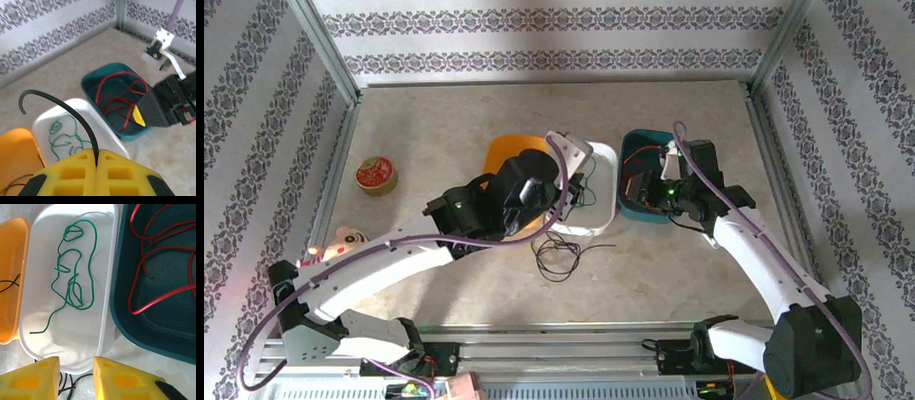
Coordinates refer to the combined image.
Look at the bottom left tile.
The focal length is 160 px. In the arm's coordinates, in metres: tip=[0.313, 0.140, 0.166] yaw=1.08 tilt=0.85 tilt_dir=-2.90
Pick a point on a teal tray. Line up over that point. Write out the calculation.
Teal tray: pixel (173, 322)
Spot straight below the gripper: (144, 342)
Gap right in the picture ~ 0.036 m
Gap up in the picture ~ 0.025 m
Picture right, in the arm's axes = (cos(yaw), sin(yaw)) = (cos(1.08), sin(1.08)) = (0.471, 0.882)
Picture up, in the arm's axes = (-sin(yaw), cos(yaw)) = (-0.882, 0.471)
Move = gap right * picture right + gap up * picture up = 0.036 * (0.471, 0.882) + 0.025 * (-0.882, 0.471) = (-0.005, 0.044) m
New position = tip + move = (0.313, 0.140) + (-0.005, 0.044) = (0.308, 0.184) m
Distance to move = sqrt((-0.005)**2 + 0.044**2) = 0.044 m
Lined up before the move (within 0.02 m)? 0.044 >= 0.02, so no
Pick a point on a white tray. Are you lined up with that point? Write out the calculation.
White tray: pixel (43, 253)
Spot straight below the gripper: (144, 342)
Gap right in the picture ~ -0.163 m
Gap up in the picture ~ 0.158 m
Picture right, in the arm's axes = (cos(yaw), sin(yaw)) = (cos(1.08), sin(1.08)) = (0.471, 0.882)
Picture up, in the arm's axes = (-sin(yaw), cos(yaw)) = (-0.882, 0.471)
Move = gap right * picture right + gap up * picture up = -0.163 * (0.471, 0.882) + 0.158 * (-0.882, 0.471) = (-0.216, -0.069) m
New position = tip + move = (0.313, 0.140) + (-0.216, -0.069) = (0.097, 0.071) m
Distance to move = sqrt((-0.216)**2 + (-0.069)**2) = 0.227 m
Lined up (within 0.02 m)? 0.227 >= 0.02, so no
